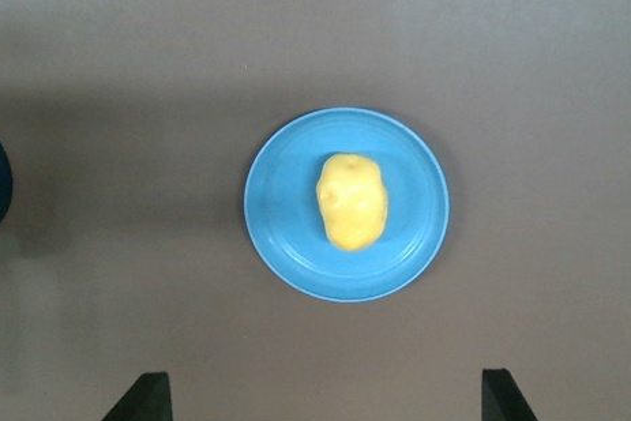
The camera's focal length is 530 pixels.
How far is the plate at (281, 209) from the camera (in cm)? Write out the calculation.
Physical span ≈ 19.9 cm
Edges: (244, 205), (449, 205)
Span in pixels = 449 - 244 = 205 px
Depth = focal length * physical span / span in pixels = 530 * 19.9 / 205 = 51.4 cm
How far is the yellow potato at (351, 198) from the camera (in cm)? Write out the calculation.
Physical span ≈ 8.8 cm
Edges: (341, 154), (364, 247)
Span in pixels = sqrt((364 - 341)^2 + (247 - 154)^2) = 96 px
Depth = focal length * physical span / span in pixels = 530 * 8.8 / 96 = 48.6 cm
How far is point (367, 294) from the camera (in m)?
0.539
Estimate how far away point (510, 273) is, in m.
0.545
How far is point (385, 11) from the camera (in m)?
0.481
